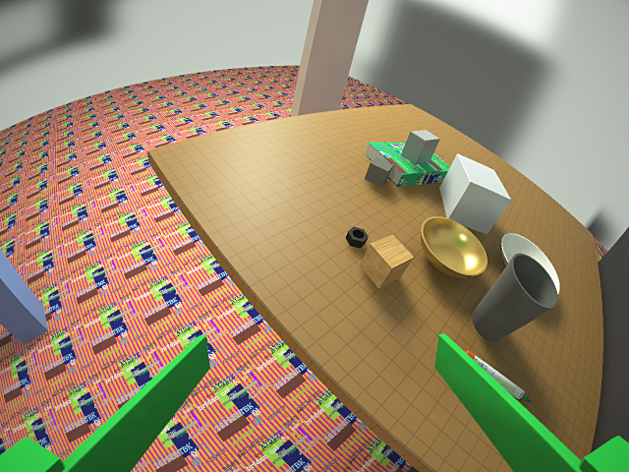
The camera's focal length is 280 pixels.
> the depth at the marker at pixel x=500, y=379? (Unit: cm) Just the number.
26.2
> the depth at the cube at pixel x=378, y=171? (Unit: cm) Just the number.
49.8
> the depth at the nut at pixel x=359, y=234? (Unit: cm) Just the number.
39.9
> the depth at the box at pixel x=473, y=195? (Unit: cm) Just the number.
44.0
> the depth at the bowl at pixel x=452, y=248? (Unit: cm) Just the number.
42.7
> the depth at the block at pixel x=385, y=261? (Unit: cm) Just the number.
32.3
